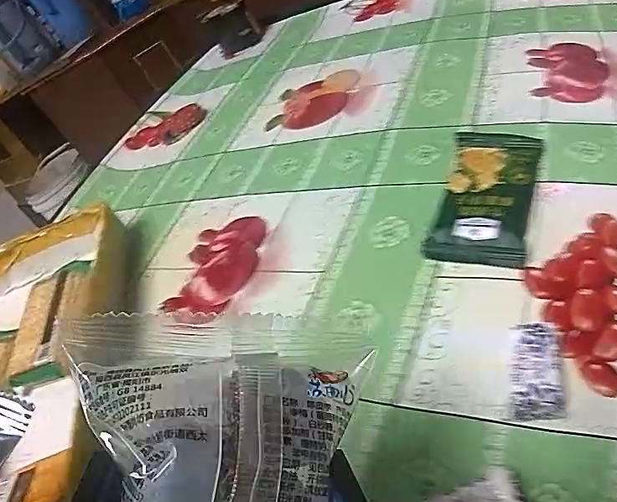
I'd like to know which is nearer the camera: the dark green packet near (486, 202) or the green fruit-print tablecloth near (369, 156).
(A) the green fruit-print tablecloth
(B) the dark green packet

B

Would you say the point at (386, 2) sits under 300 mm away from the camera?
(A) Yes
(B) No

B

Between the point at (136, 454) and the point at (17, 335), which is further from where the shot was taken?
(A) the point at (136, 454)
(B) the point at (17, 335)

B

